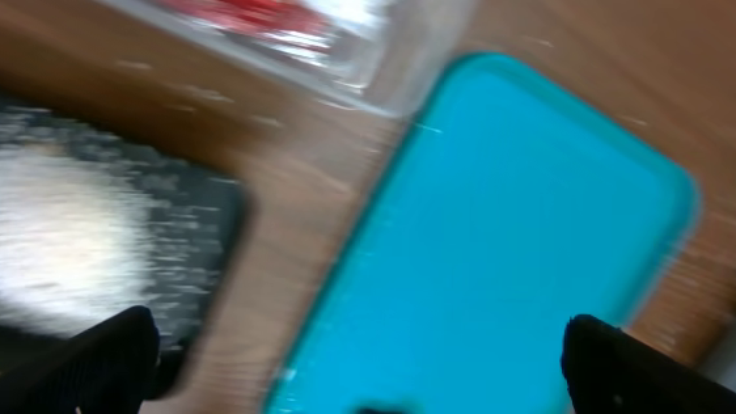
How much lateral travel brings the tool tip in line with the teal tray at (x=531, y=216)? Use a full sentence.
Measured sideways from the fingers, the position of the teal tray at (x=531, y=216) is 15.8 cm to the right.
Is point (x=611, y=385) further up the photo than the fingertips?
No.
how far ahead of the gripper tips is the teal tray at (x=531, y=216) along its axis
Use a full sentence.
Only counting the approach direction, the teal tray at (x=531, y=216) is forward of the fingertip plane by 26.8 cm.
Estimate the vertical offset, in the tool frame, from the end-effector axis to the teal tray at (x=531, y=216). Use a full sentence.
The TCP, moving up or down in the gripper's frame to center on the teal tray at (x=531, y=216), needs to go 13.3 cm down.
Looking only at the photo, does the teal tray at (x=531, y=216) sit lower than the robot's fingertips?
No.
